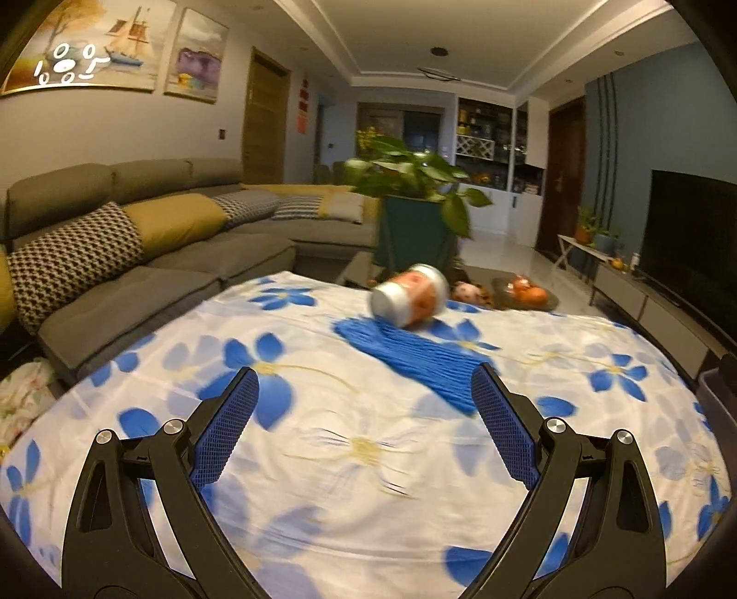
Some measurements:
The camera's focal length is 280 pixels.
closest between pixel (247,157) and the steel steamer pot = Not in the image.
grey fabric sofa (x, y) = (152,257)
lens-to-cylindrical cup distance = 0.32 m.
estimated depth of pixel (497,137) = 3.95 m.
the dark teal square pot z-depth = 0.51 m.
